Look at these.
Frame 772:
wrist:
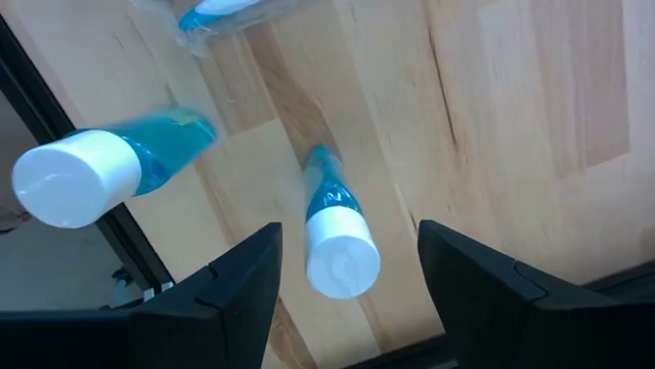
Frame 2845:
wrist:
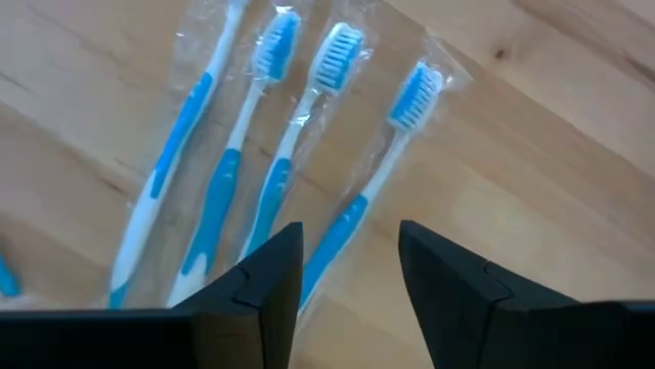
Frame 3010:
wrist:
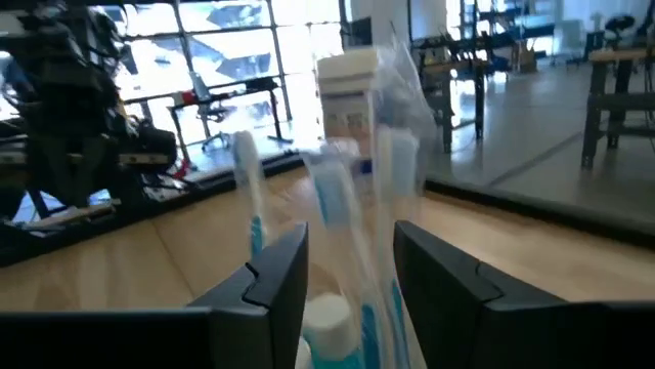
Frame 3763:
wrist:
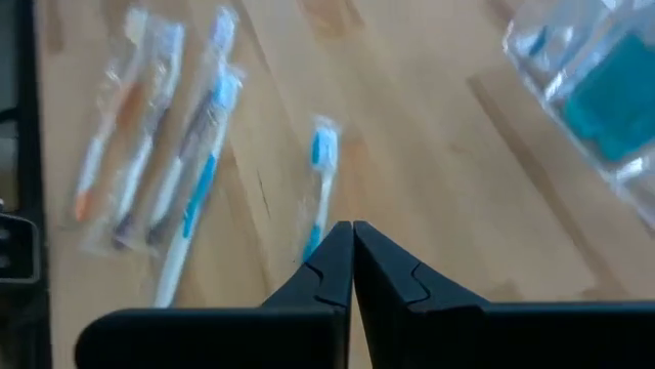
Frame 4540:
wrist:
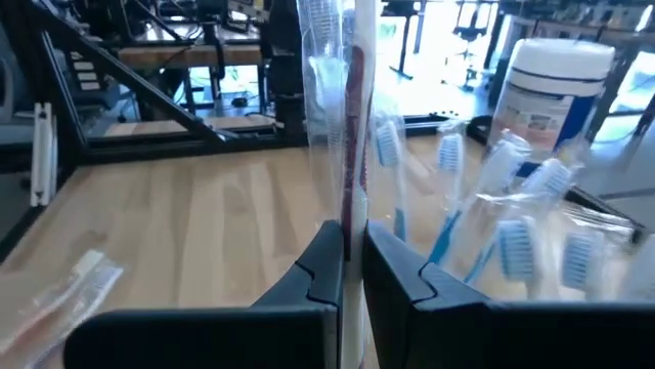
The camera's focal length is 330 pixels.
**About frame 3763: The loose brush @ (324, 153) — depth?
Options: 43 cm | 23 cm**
23 cm

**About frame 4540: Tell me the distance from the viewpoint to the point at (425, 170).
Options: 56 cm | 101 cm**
56 cm

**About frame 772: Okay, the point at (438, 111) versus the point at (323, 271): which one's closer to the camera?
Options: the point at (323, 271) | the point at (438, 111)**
the point at (323, 271)

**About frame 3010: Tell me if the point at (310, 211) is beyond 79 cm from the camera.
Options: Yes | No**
No

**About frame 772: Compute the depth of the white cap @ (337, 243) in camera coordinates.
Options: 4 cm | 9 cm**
9 cm

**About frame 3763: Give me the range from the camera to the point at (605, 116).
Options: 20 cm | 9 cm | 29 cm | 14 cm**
20 cm

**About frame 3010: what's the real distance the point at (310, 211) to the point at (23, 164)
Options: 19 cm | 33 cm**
33 cm

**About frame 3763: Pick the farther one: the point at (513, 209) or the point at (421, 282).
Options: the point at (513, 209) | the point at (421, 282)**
the point at (513, 209)

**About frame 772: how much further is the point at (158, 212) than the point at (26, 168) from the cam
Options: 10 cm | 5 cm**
10 cm

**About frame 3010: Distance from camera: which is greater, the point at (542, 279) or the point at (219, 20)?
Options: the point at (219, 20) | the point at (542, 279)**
the point at (219, 20)

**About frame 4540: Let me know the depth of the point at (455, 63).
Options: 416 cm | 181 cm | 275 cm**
416 cm

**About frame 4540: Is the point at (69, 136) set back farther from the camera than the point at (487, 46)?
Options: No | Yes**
No

